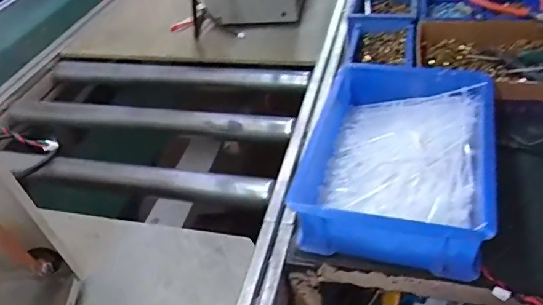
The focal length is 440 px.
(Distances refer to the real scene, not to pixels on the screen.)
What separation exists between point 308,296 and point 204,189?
0.751ft

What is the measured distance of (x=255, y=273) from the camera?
52.3 cm

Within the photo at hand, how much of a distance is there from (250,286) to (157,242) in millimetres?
148

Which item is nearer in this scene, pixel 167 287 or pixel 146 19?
pixel 167 287

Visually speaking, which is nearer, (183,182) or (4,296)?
(4,296)

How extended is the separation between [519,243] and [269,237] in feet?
1.245

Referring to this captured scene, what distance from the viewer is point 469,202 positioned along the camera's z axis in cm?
49.0

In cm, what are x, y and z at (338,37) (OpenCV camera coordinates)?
(13.7, -23.6, 90.5)

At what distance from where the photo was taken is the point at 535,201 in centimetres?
63.7

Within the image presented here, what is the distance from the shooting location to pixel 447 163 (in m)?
0.533

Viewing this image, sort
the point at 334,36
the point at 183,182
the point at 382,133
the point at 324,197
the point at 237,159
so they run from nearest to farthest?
the point at 324,197 < the point at 382,133 < the point at 183,182 < the point at 334,36 < the point at 237,159

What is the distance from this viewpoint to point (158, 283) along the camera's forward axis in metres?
0.537

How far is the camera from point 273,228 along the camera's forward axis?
22.57 inches

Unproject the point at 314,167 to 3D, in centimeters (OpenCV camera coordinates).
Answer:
(5.5, 1.9, 56.6)

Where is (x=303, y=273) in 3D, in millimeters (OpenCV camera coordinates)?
(38, 144, 524)

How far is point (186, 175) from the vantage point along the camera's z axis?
692mm

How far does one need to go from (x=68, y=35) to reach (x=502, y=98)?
3.473 ft

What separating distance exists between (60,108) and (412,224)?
75.0 centimetres

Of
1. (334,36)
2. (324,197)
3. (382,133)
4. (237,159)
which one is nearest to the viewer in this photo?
(324,197)

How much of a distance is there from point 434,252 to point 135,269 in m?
0.356

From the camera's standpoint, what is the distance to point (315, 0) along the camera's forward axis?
3.533 ft

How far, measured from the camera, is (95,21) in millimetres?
1183

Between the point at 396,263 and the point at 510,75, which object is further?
the point at 510,75
